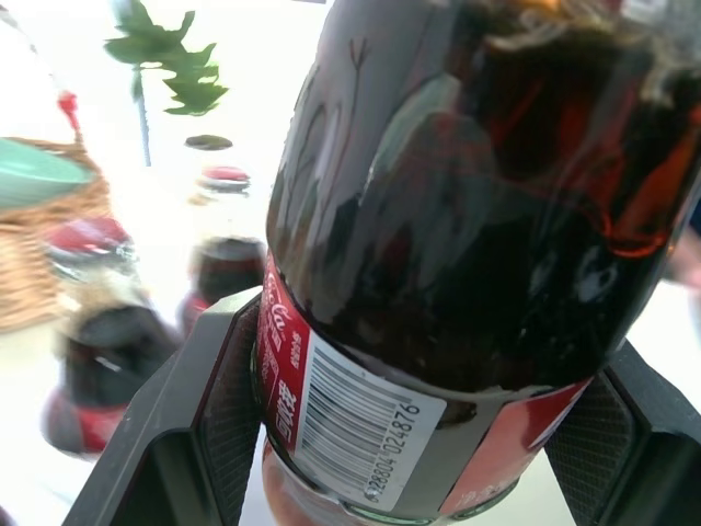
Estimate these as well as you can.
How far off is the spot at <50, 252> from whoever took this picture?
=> The depth is 0.177 meters.
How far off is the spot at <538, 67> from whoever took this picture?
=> The depth is 0.045 meters.
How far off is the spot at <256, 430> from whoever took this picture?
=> The depth is 0.080 meters.
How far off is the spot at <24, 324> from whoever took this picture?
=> The depth is 0.350 meters.
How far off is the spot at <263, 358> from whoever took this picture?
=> The depth is 0.068 meters.
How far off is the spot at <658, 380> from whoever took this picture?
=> The depth is 0.064 meters.
